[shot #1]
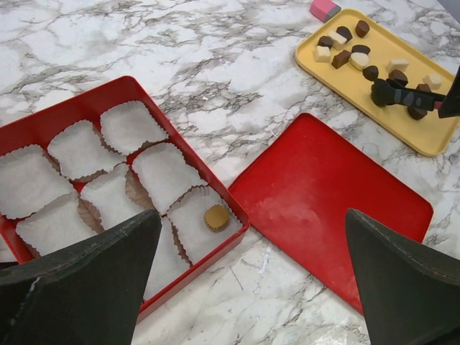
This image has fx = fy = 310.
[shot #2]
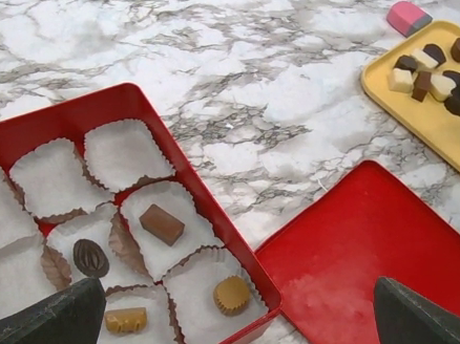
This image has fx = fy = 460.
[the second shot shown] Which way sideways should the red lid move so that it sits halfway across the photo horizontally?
left

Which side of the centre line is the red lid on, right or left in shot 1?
right

